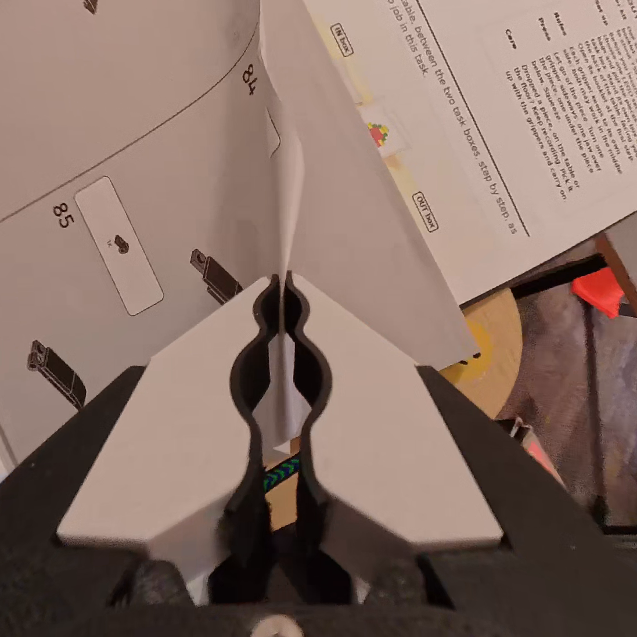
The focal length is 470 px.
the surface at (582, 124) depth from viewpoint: 20.6 centimetres
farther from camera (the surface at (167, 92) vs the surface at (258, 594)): the surface at (258, 594)
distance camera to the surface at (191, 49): 17.5 centimetres
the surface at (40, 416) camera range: 18.7 centimetres
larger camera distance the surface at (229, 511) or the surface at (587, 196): the surface at (587, 196)
